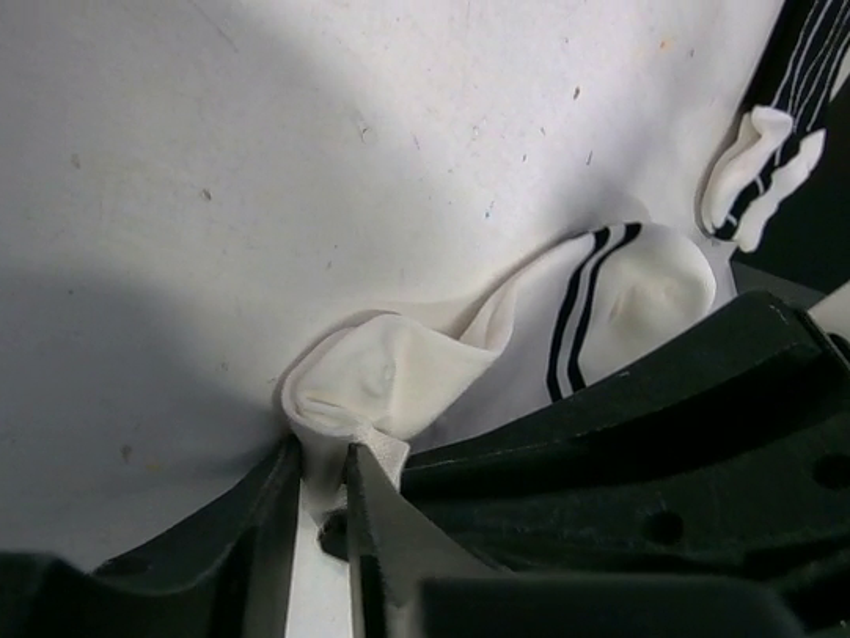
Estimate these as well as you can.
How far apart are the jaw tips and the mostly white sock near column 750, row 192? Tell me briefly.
Estimated at 24.3 cm.
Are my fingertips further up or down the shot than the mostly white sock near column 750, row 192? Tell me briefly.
The fingertips are further down in the shot.
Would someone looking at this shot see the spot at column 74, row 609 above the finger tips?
No.
